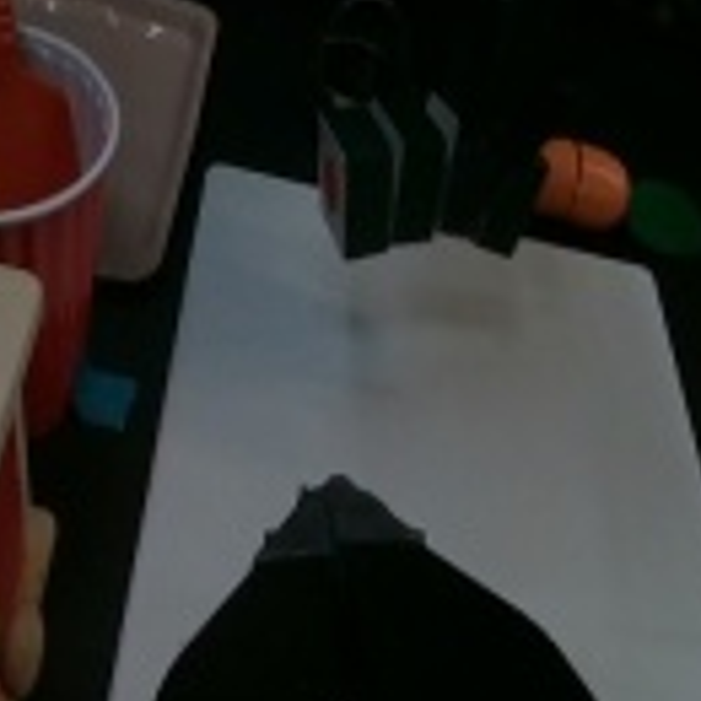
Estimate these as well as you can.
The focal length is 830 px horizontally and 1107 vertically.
<question>How far does the spot at pixel <13, 337> lie from the point of view of this shot? Roughly is fine.</question>
<answer>0.23 m</answer>
<question>depth of the spot at pixel <40, 347>
Roughly is fine.</question>
<answer>0.30 m</answer>
<question>farther from camera: the spot at pixel <288, 407> or the spot at pixel <18, 482>?</question>
<answer>the spot at pixel <288, 407></answer>
<question>Which lies at the greater depth: the spot at pixel <126, 595> or the spot at pixel <304, 471>?</question>
<answer>the spot at pixel <304, 471></answer>
<question>Estimate, in the real 3D scene, the distance from the spot at pixel <13, 337> to the spot at pixel <126, 595>. Roughly is fine.</question>
<answer>0.11 m</answer>
